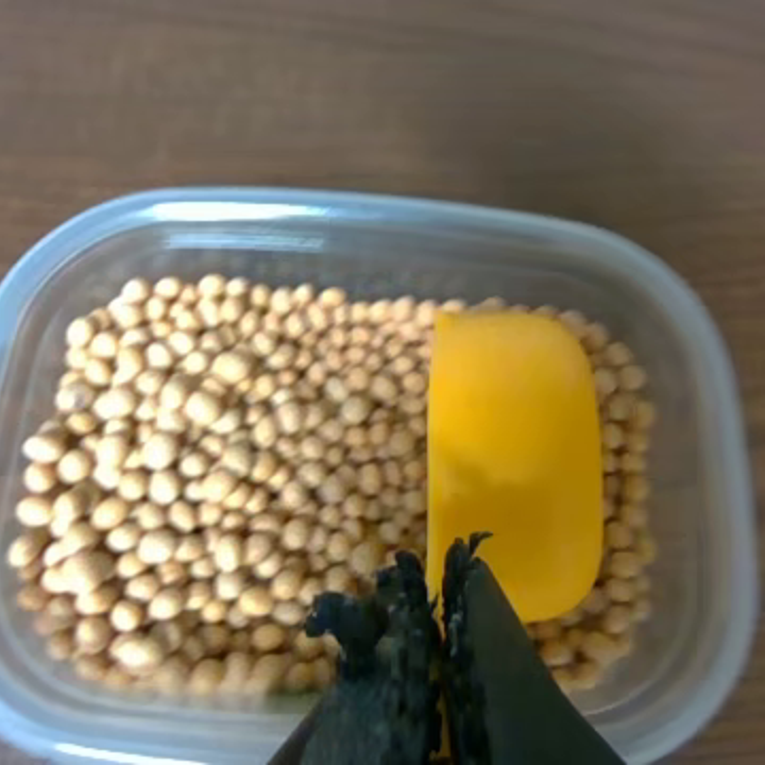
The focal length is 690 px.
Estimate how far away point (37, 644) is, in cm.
13.0
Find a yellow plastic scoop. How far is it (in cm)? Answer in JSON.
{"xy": [513, 383], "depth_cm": 13.1}
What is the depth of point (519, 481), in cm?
12.3
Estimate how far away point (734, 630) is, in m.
0.133
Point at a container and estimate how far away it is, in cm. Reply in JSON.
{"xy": [379, 245], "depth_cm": 16.5}
